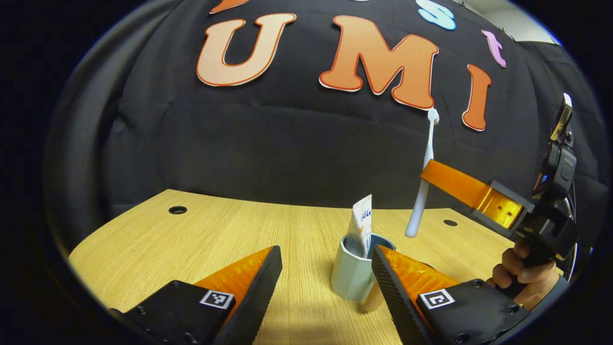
Which is farther out, the spot at pixel (393, 155) or the spot at pixel (235, 261)?
Answer: spot at pixel (393, 155)
If I drew a straight line from the spot at pixel (179, 188) to the spot at pixel (379, 265), how long would it be, in m? Number only.
Answer: 0.683
What's the distance between the spot at pixel (393, 155) and the spot at pixel (235, 261), in m? Number only.
Answer: 0.532
How far is it from the spot at pixel (206, 159) over to the spot at pixel (176, 185), in m? Number only.
Answer: 0.183
Could you estimate how far the spot at pixel (234, 124) is from the camera, in m? Number only.
Answer: 0.514
What's the depth to the spot at pixel (176, 185), in m? Number only.
Answer: 0.563
I need to know if the spot at pixel (206, 159) is closer than 0.3 metres to the camera.
Answer: No
Is the spot at pixel (379, 265) farther from the camera than the spot at pixel (179, 188)?
Answer: No
